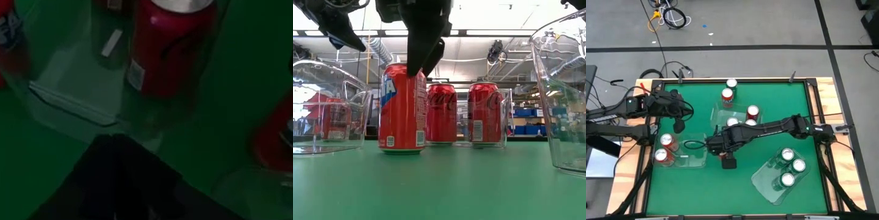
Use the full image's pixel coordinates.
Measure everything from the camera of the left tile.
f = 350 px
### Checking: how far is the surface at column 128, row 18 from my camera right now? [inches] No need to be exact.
Approx. 16 inches

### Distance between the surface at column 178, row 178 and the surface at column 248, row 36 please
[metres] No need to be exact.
Approx. 0.38 metres

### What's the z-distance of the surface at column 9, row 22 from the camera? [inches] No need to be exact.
Approx. 11 inches

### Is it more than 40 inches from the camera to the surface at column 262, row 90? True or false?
False

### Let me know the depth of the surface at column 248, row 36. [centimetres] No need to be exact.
Approx. 43 centimetres

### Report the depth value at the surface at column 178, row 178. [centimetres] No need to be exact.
Approx. 8 centimetres

